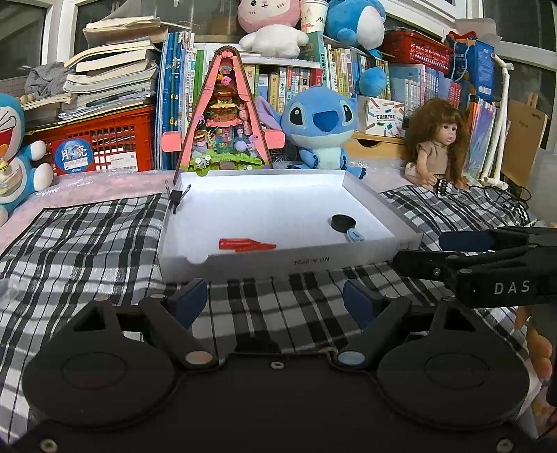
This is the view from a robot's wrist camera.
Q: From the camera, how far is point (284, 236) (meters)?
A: about 0.318 meters
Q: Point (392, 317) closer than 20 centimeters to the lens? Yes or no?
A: yes
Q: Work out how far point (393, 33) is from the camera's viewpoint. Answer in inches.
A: about 21.8 inches
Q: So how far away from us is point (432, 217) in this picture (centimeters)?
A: about 37.3 centimeters
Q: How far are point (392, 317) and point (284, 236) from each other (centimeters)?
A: about 24.2 centimeters
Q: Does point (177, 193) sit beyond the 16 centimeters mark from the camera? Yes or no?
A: yes
